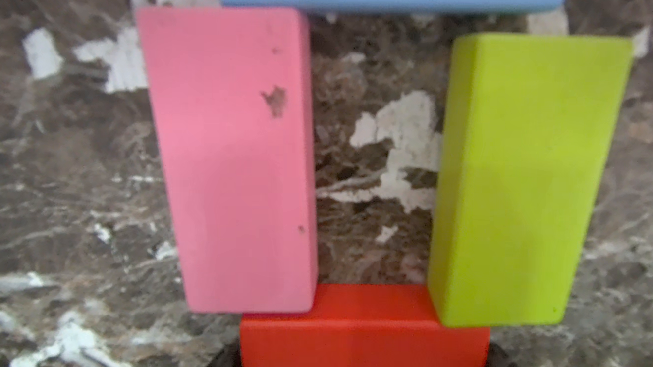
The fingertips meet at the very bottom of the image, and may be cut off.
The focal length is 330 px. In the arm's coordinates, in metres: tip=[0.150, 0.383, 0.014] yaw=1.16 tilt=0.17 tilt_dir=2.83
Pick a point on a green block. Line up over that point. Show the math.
Green block: at (525, 174)
Spot straight below the gripper: (361, 364)
Gap right in the picture ~ 0.033 m
Gap up in the picture ~ 0.057 m
Picture right, in the arm's axes = (cos(yaw), sin(yaw)) = (cos(1.16), sin(1.16)) = (0.399, 0.917)
Picture up, in the arm's axes = (-sin(yaw), cos(yaw)) = (-0.917, 0.399)
Move = gap right * picture right + gap up * picture up = 0.033 * (0.399, 0.917) + 0.057 * (-0.917, 0.399) = (-0.039, 0.053) m
New position = tip + move = (0.150, 0.383) + (-0.039, 0.053) = (0.111, 0.436) m
Length of the move = sqrt((-0.039)**2 + 0.053**2) = 0.066 m
Lined up to begin with (within 0.02 m)? 0.066 >= 0.02, so no
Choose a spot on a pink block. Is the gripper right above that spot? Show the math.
Pink block: at (231, 159)
Spot straight below the gripper: (361, 364)
Gap right in the picture ~ -0.026 m
Gap up in the picture ~ 0.060 m
Picture right, in the arm's axes = (cos(yaw), sin(yaw)) = (cos(1.16), sin(1.16)) = (0.399, 0.917)
Picture up, in the arm's axes = (-sin(yaw), cos(yaw)) = (-0.917, 0.399)
Move = gap right * picture right + gap up * picture up = -0.026 * (0.399, 0.917) + 0.060 * (-0.917, 0.399) = (-0.065, 0.000) m
New position = tip + move = (0.150, 0.383) + (-0.065, 0.000) = (0.085, 0.383) m
Length of the move = sqrt((-0.065)**2 + 0.000**2) = 0.065 m
Lined up (within 0.02 m)? 0.065 >= 0.02, so no
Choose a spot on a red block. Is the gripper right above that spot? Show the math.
Red block: at (361, 339)
Spot straight below the gripper: (361, 364)
Gap right in the picture ~ 0.000 m
Gap up in the picture ~ 0.017 m
Picture right, in the arm's axes = (cos(yaw), sin(yaw)) = (cos(1.16), sin(1.16)) = (0.399, 0.917)
Picture up, in the arm's axes = (-sin(yaw), cos(yaw)) = (-0.917, 0.399)
Move = gap right * picture right + gap up * picture up = 0.000 * (0.399, 0.917) + 0.017 * (-0.917, 0.399) = (-0.016, 0.007) m
New position = tip + move = (0.150, 0.383) + (-0.016, 0.007) = (0.134, 0.390) m
Length of the move = sqrt((-0.016)**2 + 0.007**2) = 0.017 m
Lined up (within 0.02 m)? 0.017 < 0.02, so yes
